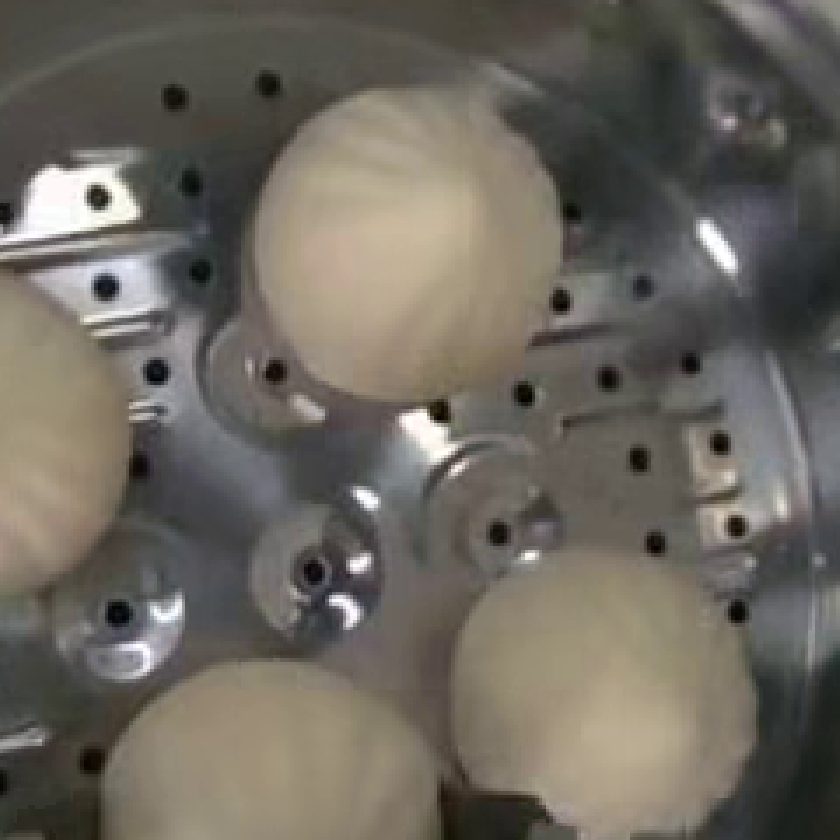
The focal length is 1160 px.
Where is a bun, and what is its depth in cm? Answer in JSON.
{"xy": [274, 792], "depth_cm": 22.8}
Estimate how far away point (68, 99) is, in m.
0.291
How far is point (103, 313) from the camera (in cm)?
29.5
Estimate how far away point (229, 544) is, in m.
0.294
